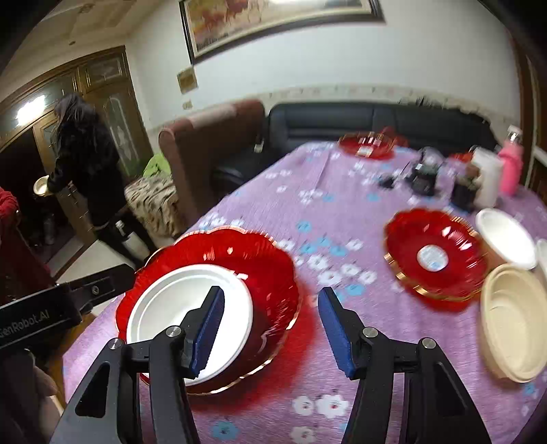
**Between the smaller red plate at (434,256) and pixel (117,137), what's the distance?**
337.6 centimetres.

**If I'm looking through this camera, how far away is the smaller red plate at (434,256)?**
21.4 centimetres.

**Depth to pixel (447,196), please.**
30.7 centimetres.

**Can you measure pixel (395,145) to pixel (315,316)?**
79.7 centimetres.

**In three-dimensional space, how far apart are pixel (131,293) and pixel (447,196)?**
55.4 centimetres.

